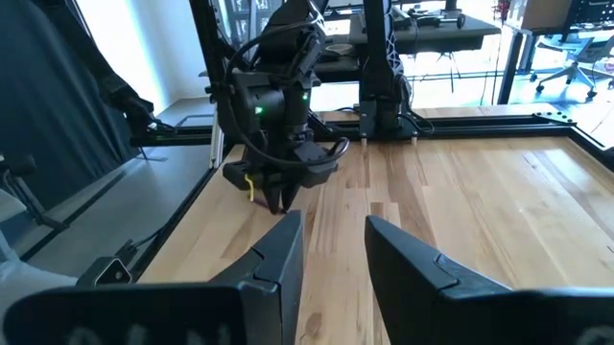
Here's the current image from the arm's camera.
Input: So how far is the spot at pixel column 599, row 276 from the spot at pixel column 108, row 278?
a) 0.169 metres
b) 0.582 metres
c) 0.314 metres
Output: b
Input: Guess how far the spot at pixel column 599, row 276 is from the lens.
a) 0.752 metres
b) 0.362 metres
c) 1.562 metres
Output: b
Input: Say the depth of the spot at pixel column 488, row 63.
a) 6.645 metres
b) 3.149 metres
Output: b
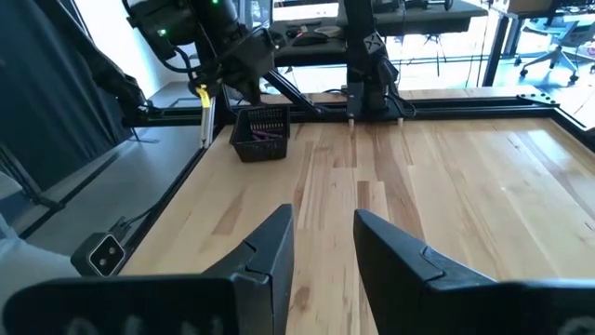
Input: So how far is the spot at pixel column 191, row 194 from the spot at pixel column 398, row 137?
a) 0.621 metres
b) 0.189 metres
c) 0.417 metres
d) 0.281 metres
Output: c
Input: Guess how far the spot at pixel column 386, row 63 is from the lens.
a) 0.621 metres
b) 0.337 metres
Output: a
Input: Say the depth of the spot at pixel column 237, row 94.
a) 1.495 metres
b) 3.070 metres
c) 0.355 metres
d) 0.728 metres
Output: d
